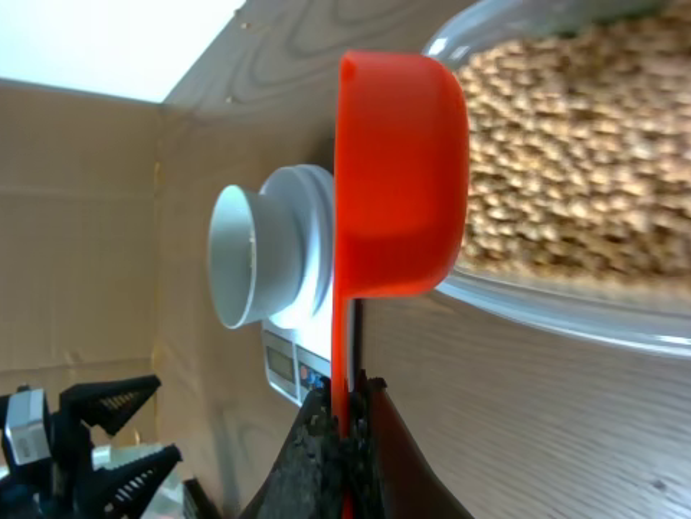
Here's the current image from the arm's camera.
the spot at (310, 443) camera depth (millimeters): 75
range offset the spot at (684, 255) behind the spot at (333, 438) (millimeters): 70
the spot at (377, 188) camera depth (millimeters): 92
